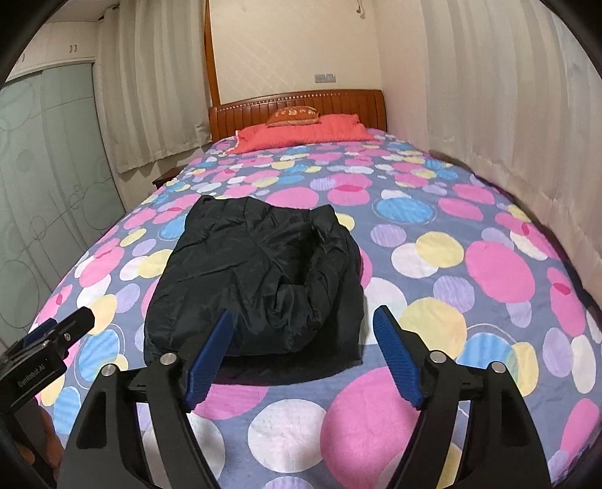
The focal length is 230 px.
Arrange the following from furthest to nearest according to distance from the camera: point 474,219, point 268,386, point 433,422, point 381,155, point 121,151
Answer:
point 121,151 > point 381,155 > point 474,219 > point 268,386 > point 433,422

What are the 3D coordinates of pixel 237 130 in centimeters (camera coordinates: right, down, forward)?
(-54.9, -101.4, 167.3)

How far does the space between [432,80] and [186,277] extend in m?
1.147

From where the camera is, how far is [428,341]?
0.254 metres

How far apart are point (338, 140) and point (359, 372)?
53.22 inches

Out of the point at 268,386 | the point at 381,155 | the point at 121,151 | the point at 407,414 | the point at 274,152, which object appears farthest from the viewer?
the point at 121,151

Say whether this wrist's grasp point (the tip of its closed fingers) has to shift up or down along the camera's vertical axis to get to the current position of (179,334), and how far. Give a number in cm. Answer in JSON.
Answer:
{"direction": "down", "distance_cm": 4.6}

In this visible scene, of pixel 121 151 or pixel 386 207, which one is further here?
pixel 121 151

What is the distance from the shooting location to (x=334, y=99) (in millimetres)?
1554

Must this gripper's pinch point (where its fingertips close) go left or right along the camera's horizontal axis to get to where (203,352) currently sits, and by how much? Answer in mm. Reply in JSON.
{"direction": "left", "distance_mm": 41}

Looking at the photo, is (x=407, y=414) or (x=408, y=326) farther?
(x=408, y=326)

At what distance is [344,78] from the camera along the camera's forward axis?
4.901 ft

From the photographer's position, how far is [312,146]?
4.118 feet

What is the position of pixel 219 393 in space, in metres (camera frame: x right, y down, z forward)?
(-0.100, 0.166, 0.223)

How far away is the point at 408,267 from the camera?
37.0 centimetres

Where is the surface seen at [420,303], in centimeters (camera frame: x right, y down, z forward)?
(17.3, 7.6, 30.5)

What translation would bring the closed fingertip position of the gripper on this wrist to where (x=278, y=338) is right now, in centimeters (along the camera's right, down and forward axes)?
(-2.5, 4.5, 7.8)

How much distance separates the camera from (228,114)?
1608 mm

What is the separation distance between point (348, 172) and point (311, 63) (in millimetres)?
1412

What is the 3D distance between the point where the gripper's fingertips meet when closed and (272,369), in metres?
0.144

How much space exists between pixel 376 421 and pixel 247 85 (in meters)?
2.128

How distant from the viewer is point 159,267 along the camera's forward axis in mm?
434

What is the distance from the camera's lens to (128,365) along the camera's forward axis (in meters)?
0.244

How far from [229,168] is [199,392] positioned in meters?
1.179

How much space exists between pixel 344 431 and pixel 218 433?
133 mm

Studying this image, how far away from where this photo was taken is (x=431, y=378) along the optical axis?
0.064 metres
